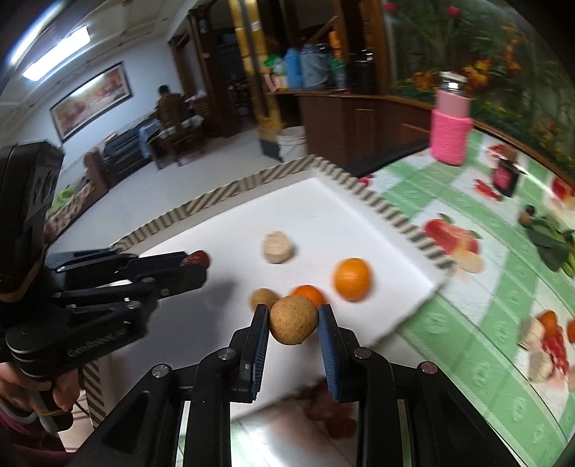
Tell me whether the surface at <402, 81> is closer to the camera than the surface at <327, 137>.
1. No
2. Yes
2
Find the distance between the surface at <391, 378> and the surface at <402, 81>.
1. 1487 mm
2. 325 mm
3. 695 mm
4. 152 mm
1
How far off is the surface at <240, 83> from whoever took this picture?
1. 6846 mm
2. 14724 mm
3. 3183 mm
3
Distance of the surface at <391, 378> from the lens?
1. 61 mm
2. 289 mm
3. 133 mm
1
Quick one: depth of the surface at <379, 107>?
1. 5673 mm
2. 3232 mm
3. 1049 mm
4. 1842 mm
3
Given the surface at <306, 420> and the surface at <114, 226>, return the one farther from the camera.
1. the surface at <306, 420>
2. the surface at <114, 226>
2
Measure the surface at <379, 107> to the surface at <240, 83>, straight line.
1. 3503 mm
2. 2208 mm
3. 5558 mm
1
